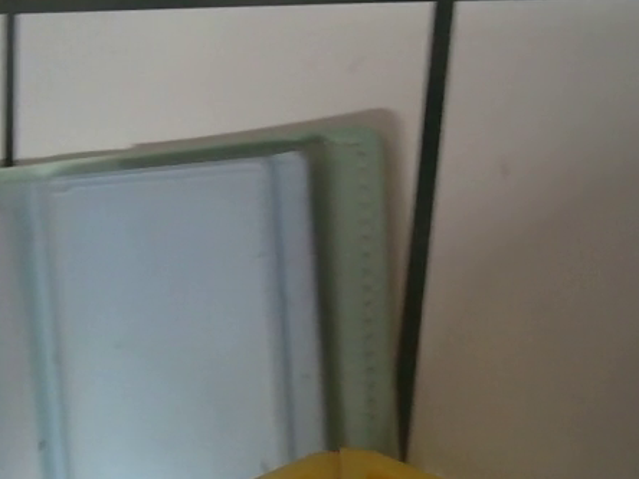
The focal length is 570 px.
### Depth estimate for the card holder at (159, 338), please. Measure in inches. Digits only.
4.7

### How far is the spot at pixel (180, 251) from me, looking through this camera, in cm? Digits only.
11.7

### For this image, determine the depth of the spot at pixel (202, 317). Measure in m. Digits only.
0.116

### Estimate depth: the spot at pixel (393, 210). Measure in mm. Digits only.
105

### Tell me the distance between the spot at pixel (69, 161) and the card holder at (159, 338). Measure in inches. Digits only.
1.8

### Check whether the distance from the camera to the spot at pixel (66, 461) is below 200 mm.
Yes

